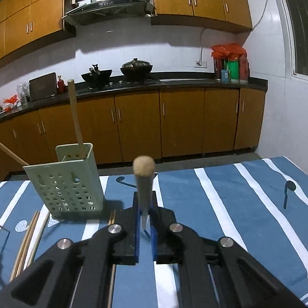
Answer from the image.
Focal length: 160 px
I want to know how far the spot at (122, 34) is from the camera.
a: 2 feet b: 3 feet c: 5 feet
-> c
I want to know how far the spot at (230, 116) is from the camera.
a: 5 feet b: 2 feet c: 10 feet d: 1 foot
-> a
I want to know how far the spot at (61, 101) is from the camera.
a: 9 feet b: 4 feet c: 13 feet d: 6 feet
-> b
